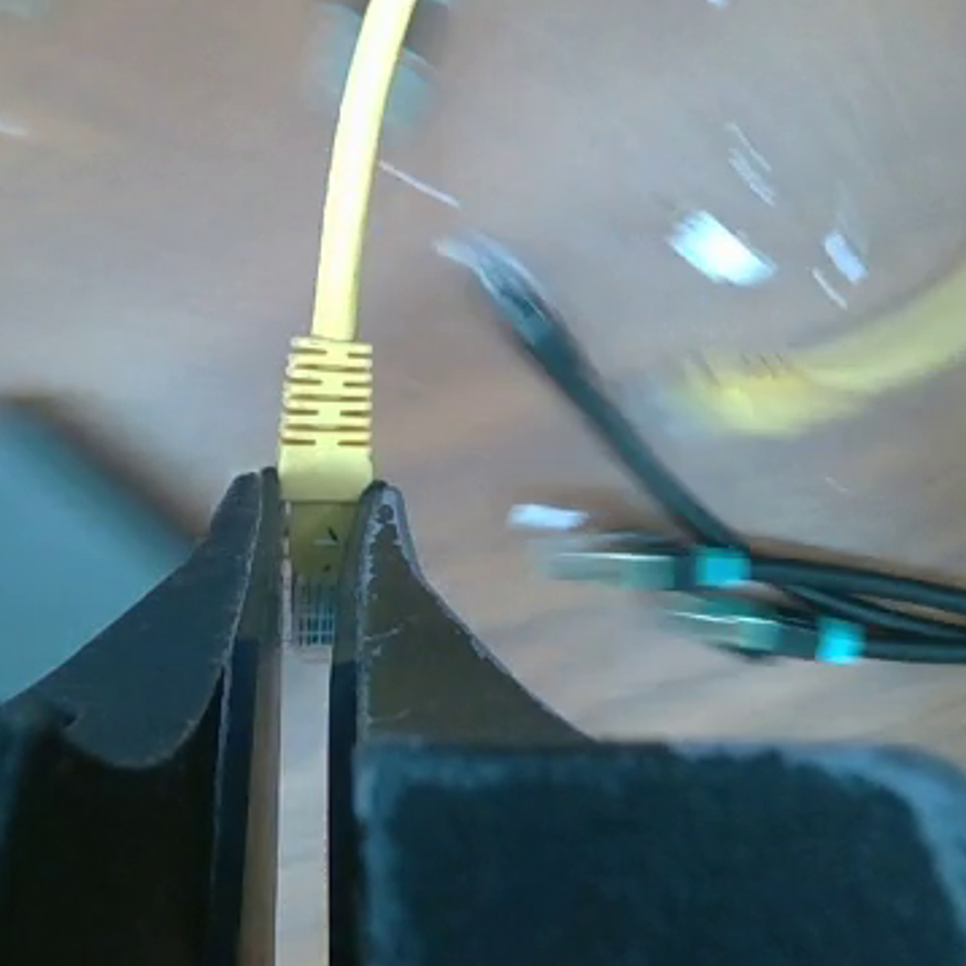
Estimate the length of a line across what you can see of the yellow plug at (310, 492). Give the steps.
Real size ≈ 1.1 cm
Endpoints: (281, 492), (362, 492)
Apparent size = 362 - 281 = 81 px
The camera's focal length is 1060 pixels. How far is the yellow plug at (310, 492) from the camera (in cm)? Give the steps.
Depth = focal length · real size / apparent size = 1060 · 1.1 / 81 = 14.4 cm
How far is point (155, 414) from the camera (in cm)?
29.4
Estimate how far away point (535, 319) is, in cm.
28.1
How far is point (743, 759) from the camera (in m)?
0.03
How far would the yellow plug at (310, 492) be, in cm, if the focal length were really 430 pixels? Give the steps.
Depth = focal length · real size / apparent size = 430 · 1.1 / 81 = 5.8 cm
